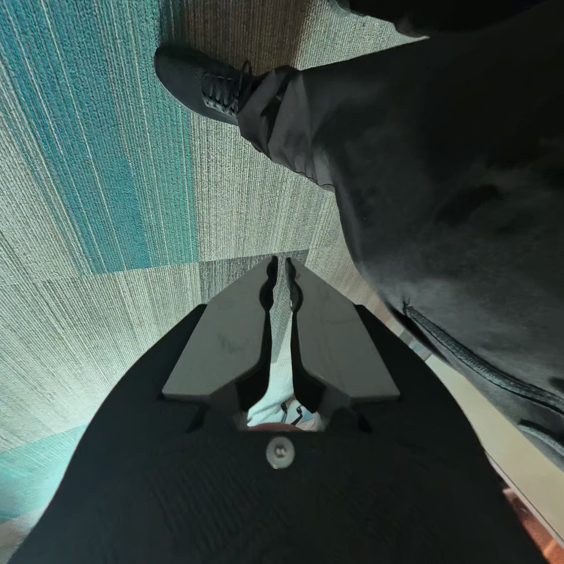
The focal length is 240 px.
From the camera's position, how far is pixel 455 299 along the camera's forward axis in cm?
12.9

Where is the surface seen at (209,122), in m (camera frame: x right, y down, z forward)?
(-0.181, -0.397, 0.607)

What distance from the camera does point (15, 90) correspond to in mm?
451

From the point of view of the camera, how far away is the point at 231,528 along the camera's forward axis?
0.133ft

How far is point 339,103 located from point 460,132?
0.456 ft

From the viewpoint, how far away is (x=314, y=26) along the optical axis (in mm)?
568

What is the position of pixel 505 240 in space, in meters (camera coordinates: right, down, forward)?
(0.100, -0.019, 0.109)

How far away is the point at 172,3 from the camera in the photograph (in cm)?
46.0

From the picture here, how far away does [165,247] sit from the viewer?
777 mm

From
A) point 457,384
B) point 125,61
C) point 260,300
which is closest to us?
point 260,300

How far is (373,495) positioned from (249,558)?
23mm

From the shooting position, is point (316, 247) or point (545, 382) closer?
point (545, 382)

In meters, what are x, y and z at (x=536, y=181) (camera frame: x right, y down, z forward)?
(0.109, -0.043, 0.104)

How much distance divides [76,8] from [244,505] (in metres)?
0.72

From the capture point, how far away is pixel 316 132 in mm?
281

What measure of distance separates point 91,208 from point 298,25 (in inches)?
25.97

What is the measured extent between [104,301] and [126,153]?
0.49 m

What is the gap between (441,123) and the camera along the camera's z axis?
141 mm

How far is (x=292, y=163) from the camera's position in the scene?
1.473 feet

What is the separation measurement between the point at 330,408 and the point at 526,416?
12.3cm

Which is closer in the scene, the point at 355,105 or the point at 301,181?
the point at 355,105

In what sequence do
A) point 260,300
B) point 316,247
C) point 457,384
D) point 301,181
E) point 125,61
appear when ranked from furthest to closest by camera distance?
point 457,384 → point 316,247 → point 301,181 → point 125,61 → point 260,300

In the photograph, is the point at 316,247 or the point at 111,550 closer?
the point at 111,550
